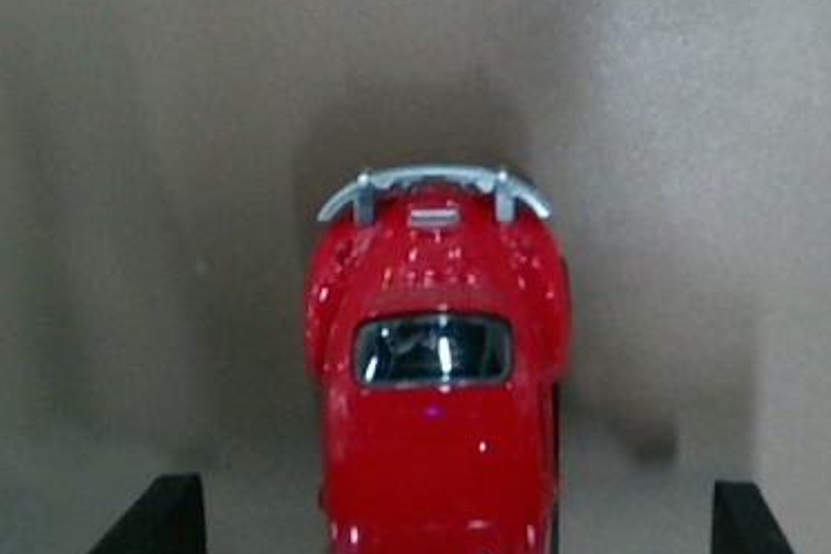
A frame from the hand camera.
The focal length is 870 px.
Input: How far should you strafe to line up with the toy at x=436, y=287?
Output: 0.3 cm left
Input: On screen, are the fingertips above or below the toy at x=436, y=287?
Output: below
